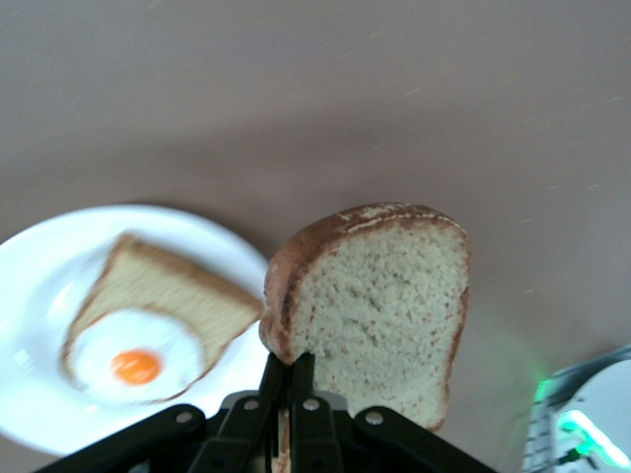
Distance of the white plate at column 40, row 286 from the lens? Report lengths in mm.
254mm
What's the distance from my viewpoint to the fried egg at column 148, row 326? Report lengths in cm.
26.6cm
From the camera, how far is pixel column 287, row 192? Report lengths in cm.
29.8cm
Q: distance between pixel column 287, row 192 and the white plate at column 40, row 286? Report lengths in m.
0.181m
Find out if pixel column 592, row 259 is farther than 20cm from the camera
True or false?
true
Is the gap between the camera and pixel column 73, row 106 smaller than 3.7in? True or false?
false
